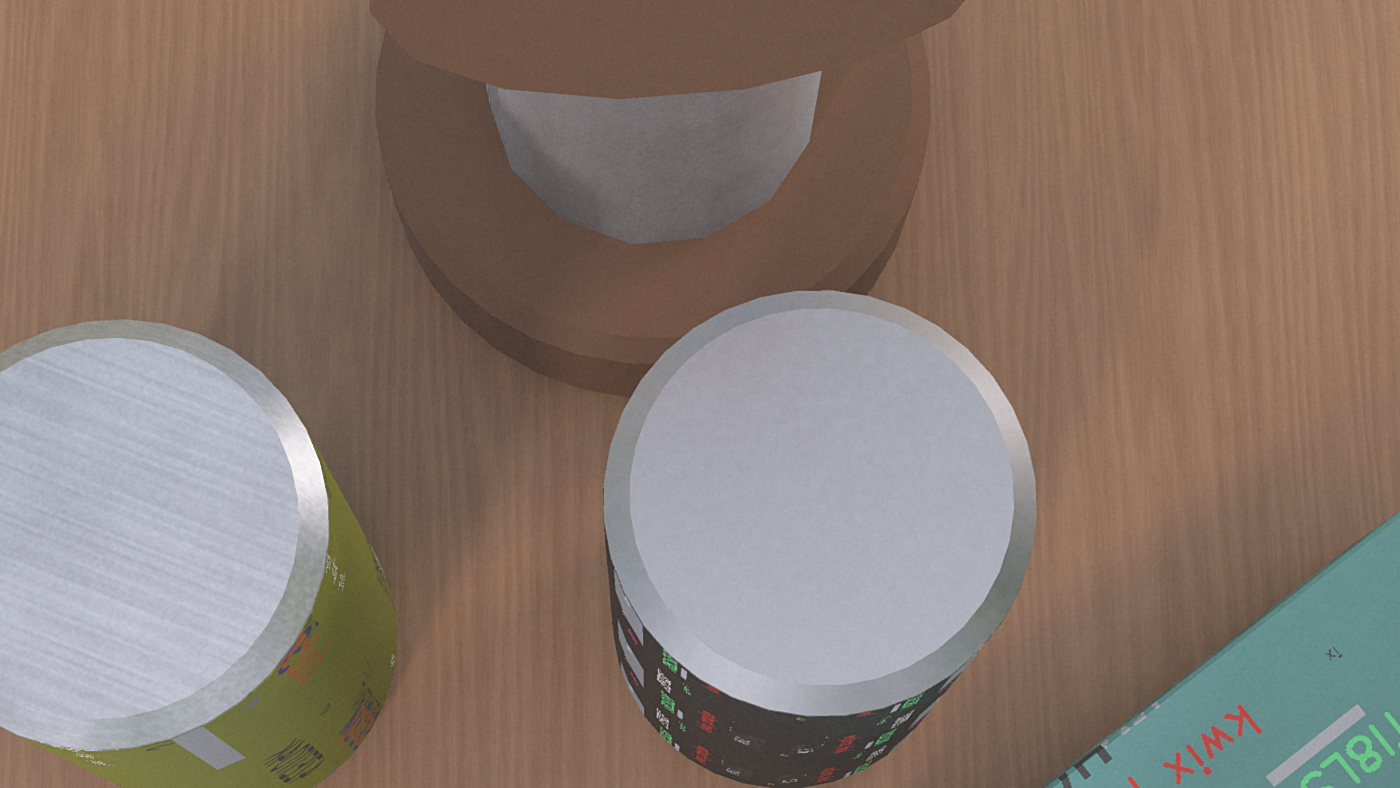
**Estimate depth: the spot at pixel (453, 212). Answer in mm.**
504 mm

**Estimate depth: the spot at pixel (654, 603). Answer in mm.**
400 mm

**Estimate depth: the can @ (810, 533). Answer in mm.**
402 mm

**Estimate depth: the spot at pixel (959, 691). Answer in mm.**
520 mm

